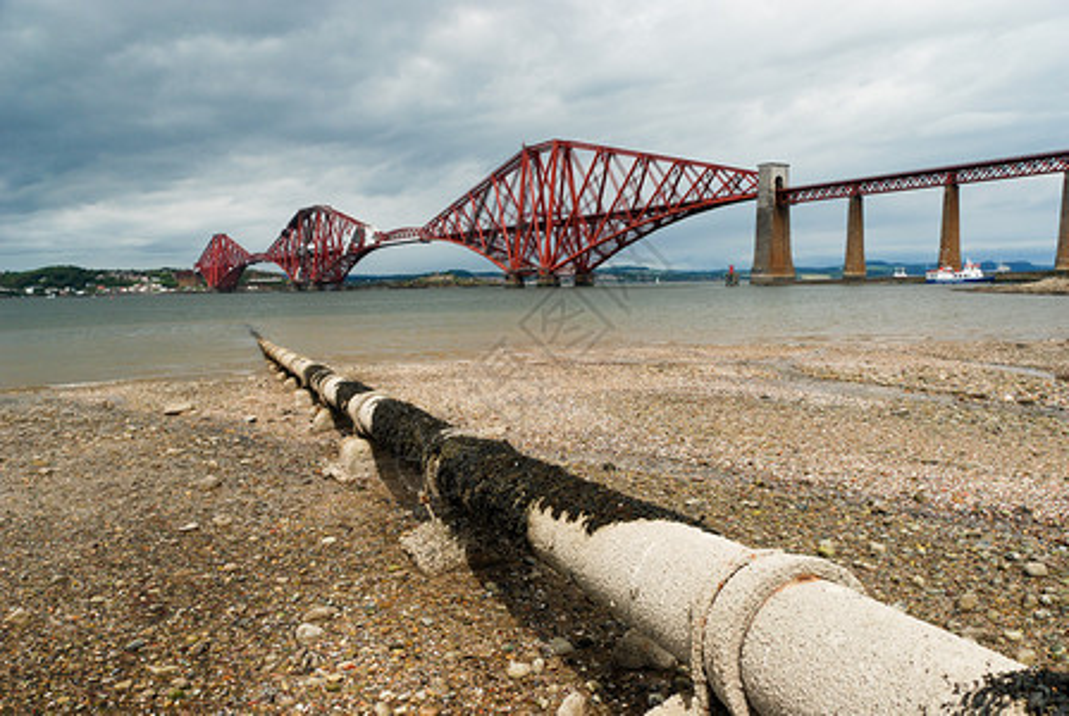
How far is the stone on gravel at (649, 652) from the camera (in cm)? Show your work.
Endpoints: (618, 637), (671, 668)
True size: about 31.2 cm
Size in pixels = sqrt((671 - 618)^2 + (668 - 637)^2) = 61 px
Focal length: about 600 px
Distance = focal length * true size / size in pixels = 600 * 31.2 / 61 = 306.9 cm
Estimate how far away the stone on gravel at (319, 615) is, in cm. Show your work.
Endpoints: (303, 615), (337, 615)
True size: about 20.1 cm
Size in pixels = 337 - 303 = 34 px
Distance = focal length * true size / size in pixels = 600 * 20.1 / 34 = 354.7 cm
